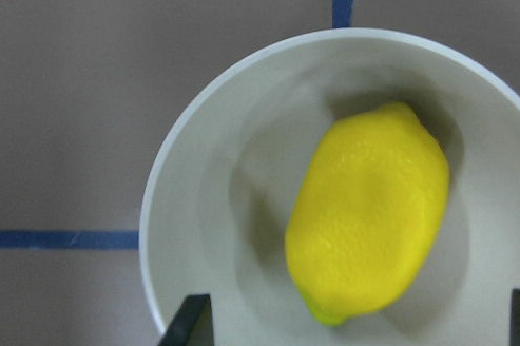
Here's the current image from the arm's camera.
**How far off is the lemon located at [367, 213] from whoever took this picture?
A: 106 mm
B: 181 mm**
B

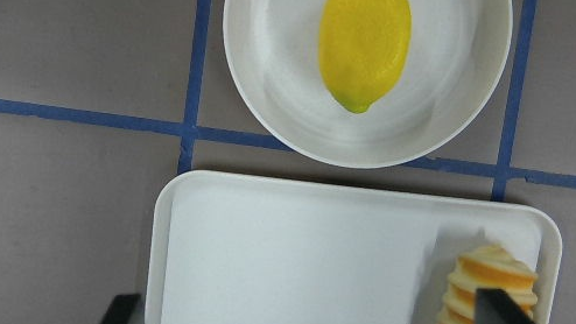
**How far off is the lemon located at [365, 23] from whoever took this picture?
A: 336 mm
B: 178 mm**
A

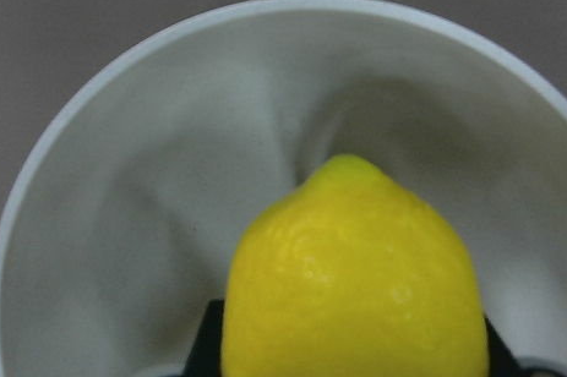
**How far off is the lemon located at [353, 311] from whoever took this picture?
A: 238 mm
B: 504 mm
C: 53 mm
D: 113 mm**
D

